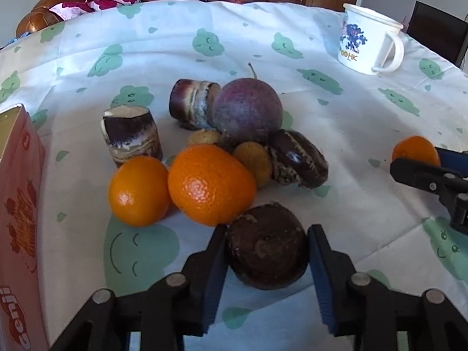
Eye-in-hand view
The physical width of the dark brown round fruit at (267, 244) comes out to 35 millimeters.
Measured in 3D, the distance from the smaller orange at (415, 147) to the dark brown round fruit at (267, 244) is 130 millimeters.
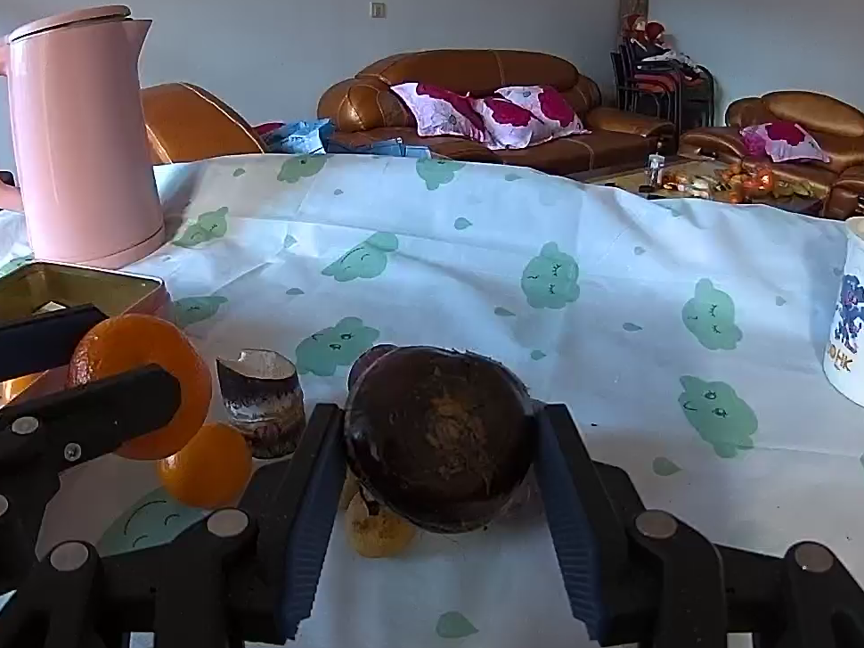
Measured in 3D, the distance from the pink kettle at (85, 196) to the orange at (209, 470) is 330 millimeters.
